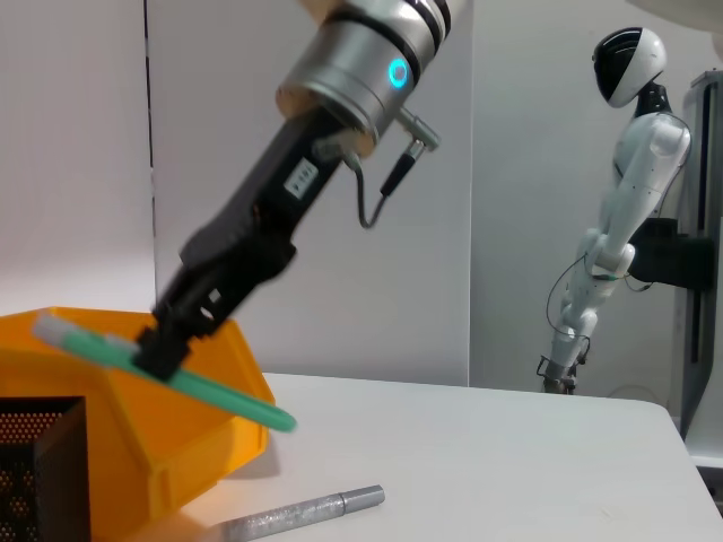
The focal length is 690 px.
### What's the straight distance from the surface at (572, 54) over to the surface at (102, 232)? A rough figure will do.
87 inches

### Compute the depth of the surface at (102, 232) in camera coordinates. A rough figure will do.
30 inches

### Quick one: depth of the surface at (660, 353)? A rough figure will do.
94 inches

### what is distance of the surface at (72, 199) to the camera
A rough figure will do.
28 inches

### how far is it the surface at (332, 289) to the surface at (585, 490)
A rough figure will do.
16 inches

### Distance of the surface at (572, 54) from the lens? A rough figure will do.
100 inches

